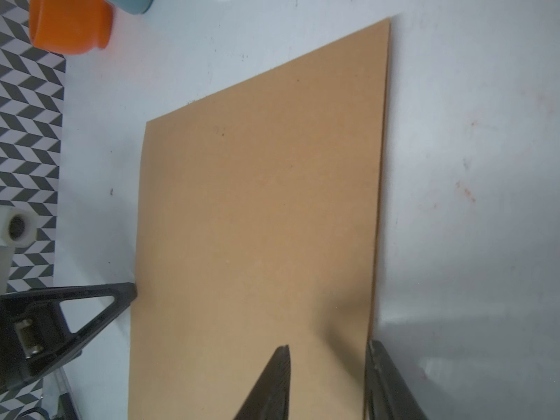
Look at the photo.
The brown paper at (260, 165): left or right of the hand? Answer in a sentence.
In the photo, the brown paper at (260, 165) is found to the left of the gripper.
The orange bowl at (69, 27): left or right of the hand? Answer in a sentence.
In the photo, the orange bowl at (69, 27) is found to the left of the gripper.
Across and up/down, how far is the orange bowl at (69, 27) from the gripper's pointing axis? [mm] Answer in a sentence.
To center the orange bowl at (69, 27) on the tool axis, the gripper moves 272 mm to the left and 147 mm up.
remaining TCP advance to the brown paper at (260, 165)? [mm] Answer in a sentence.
Moving straight along its axis, the tool tip reaches the level of the brown paper at (260, 165) after 69 mm.
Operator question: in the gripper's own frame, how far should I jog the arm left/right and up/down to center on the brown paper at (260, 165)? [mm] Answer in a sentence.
The alignment correction needed for the brown paper at (260, 165) in the end effector's frame is 33 mm to the left and 53 mm up.
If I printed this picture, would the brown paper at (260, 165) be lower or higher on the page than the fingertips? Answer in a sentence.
The brown paper at (260, 165) is higher in the picture.
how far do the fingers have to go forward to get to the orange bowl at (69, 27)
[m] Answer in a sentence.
Measured along the approach axis, the fingertips are short of the orange bowl at (69, 27) by 0.255 m.
